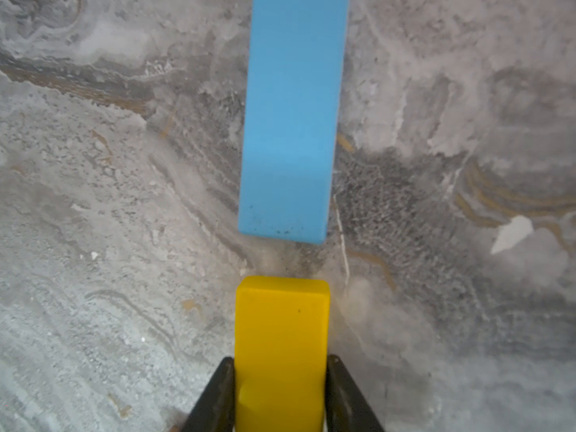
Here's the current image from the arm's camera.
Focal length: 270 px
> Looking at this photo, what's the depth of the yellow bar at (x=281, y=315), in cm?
~7.9 cm.
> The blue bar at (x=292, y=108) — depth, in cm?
~7.9 cm.
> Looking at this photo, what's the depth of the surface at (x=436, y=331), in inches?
~3.5 in.
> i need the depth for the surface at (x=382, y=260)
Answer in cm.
~9.0 cm.
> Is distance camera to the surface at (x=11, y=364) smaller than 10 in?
Yes.
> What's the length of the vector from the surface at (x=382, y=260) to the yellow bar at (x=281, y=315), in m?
~0.038 m.
